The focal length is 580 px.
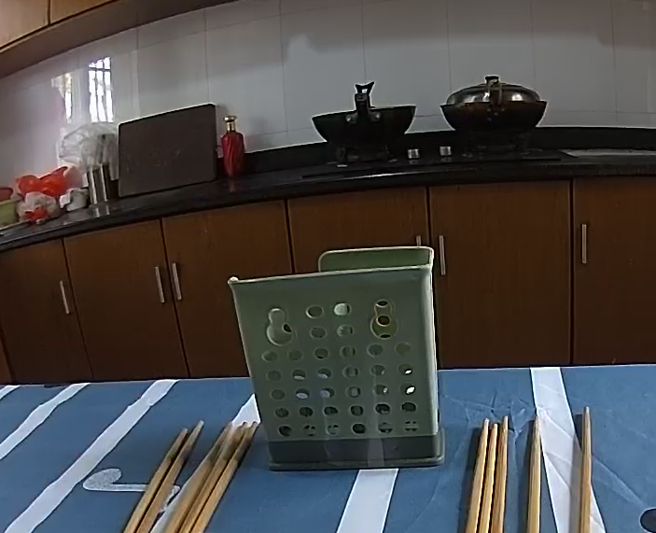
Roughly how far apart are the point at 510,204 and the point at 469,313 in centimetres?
31.9

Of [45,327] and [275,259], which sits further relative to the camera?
[45,327]

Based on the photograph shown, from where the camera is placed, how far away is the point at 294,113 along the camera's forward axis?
209.3 cm

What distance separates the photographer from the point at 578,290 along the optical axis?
1475mm

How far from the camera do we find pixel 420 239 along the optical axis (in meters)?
1.516

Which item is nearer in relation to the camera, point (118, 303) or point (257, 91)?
point (118, 303)

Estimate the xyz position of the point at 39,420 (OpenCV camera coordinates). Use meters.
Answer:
(-0.325, 0.147, 0.562)

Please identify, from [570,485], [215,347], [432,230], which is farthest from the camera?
[215,347]

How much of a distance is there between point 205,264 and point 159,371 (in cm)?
38.6

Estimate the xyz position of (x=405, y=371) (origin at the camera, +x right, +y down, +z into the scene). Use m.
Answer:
(0.051, 0.069, 0.375)

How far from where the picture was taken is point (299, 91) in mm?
2074

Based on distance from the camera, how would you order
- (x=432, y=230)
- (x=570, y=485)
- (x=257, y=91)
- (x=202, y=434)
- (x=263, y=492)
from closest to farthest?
(x=570, y=485) → (x=263, y=492) → (x=202, y=434) → (x=432, y=230) → (x=257, y=91)

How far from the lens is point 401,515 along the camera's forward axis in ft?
1.087

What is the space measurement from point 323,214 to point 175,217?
0.436m

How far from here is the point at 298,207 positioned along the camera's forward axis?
1.572 m

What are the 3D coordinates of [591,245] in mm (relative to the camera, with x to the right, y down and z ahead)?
(699, -73, 1441)

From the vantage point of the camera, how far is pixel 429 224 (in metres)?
1.516

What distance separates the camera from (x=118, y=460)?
1.499ft

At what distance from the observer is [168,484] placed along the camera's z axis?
406 mm

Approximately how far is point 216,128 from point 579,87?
4.377 feet

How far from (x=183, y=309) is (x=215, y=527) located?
54.95 inches

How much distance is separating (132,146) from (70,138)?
1.031 feet

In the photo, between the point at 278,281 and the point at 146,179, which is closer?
the point at 278,281
